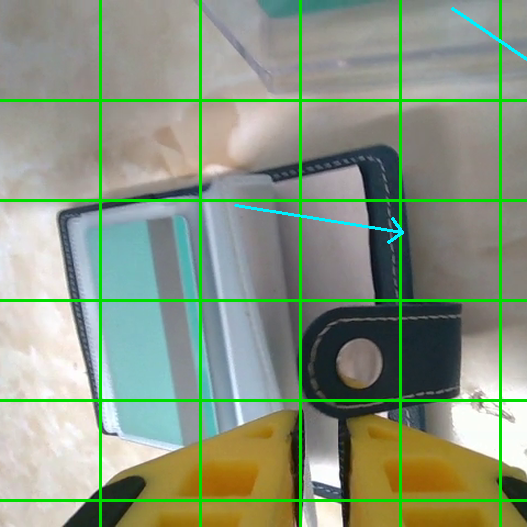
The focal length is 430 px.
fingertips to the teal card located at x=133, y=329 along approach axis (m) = 0.07
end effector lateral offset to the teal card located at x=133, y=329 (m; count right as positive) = -0.07
